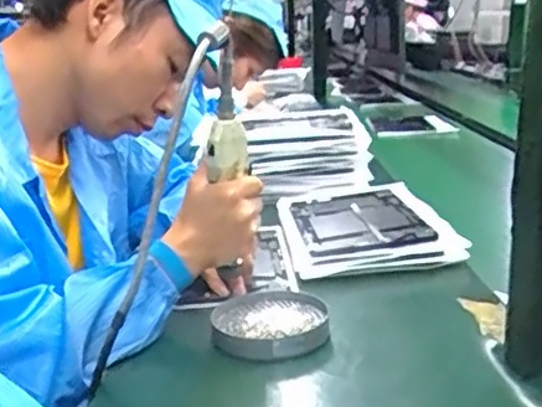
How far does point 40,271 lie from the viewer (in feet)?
2.199

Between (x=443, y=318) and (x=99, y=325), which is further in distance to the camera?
(x=443, y=318)

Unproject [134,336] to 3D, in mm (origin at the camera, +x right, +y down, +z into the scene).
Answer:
(-129, 126, 657)

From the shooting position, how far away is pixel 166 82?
0.788 m

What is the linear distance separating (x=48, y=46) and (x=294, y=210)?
437mm

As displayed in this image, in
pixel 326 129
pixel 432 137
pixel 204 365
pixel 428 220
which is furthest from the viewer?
pixel 432 137

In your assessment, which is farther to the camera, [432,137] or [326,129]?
[432,137]

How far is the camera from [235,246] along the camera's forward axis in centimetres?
71.8

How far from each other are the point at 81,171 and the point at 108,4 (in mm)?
212

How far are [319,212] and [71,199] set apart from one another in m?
0.362

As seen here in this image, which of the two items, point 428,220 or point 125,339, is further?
point 428,220

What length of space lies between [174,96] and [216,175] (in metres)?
0.129

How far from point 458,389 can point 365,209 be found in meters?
0.455

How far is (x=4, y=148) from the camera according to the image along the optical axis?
694 mm

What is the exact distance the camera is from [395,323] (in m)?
0.710

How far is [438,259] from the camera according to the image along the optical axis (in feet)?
2.728

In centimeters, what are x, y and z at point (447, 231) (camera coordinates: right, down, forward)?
(21.9, 3.5, 87.5)

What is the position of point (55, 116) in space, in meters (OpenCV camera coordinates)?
(-0.252, -0.102, 0.815)

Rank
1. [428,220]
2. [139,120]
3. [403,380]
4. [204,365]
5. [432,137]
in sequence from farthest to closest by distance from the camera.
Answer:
[432,137] → [428,220] → [139,120] → [204,365] → [403,380]

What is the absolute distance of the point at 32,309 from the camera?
2.094ft

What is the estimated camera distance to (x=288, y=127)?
4.364 ft

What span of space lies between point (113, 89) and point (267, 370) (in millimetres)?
345

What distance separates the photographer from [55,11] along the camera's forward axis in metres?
0.773
